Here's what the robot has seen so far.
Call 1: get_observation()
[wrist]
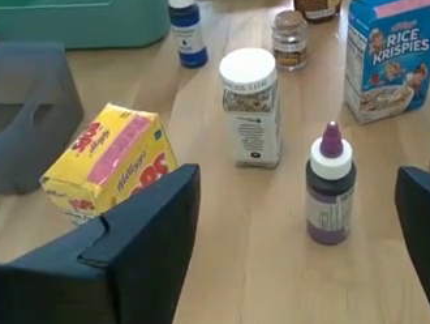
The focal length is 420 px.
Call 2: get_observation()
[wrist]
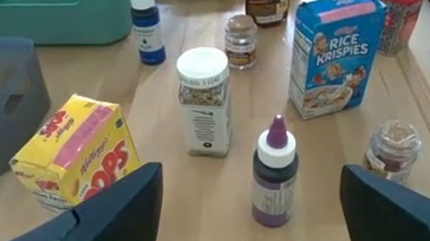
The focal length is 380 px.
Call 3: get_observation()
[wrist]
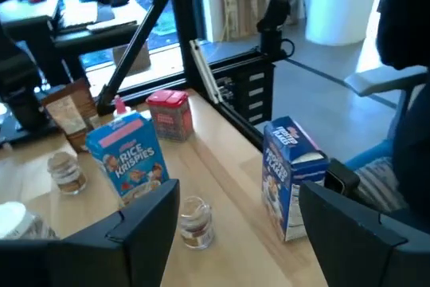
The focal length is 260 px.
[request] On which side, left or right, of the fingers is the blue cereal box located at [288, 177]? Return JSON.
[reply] {"answer": "right"}
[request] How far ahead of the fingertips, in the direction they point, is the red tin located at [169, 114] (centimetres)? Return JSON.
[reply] {"answer_cm": 34.3}
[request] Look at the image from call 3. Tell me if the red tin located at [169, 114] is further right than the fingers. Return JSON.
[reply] {"answer": false}
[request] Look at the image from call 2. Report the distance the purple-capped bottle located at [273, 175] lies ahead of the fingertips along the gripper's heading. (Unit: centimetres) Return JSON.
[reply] {"answer_cm": 15.7}
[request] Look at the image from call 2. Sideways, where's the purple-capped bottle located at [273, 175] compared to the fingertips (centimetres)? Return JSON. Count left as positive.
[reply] {"left_cm": -3.3}
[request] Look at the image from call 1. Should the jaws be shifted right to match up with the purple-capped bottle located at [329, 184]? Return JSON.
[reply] {"answer": true}
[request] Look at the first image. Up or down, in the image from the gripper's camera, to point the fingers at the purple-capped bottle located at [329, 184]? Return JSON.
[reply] {"answer": "down"}
